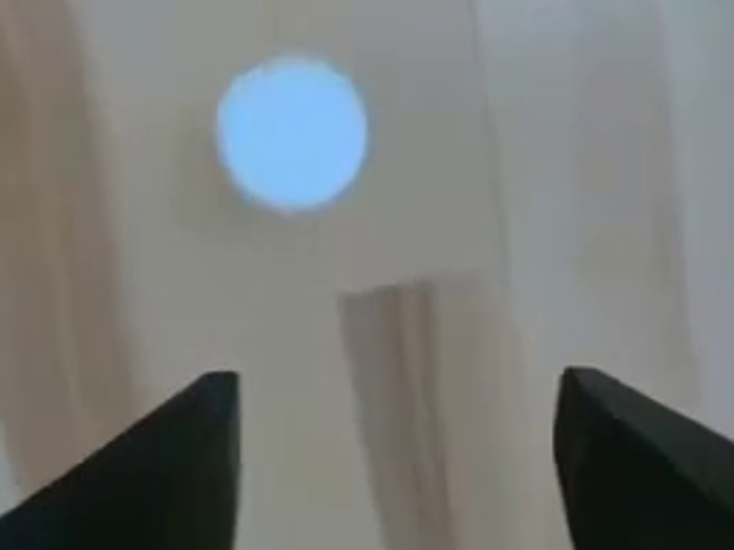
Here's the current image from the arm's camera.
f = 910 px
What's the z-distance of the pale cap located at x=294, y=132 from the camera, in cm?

Estimated at 15.6 centimetres.

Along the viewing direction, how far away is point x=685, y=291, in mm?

Around 232 millimetres.

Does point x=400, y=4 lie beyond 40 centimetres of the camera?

No

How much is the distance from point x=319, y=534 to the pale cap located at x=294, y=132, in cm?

I get 12.2 centimetres.

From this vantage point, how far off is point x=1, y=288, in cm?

21.7 centimetres from the camera.

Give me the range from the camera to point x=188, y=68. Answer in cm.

It's about 21.1 centimetres away.

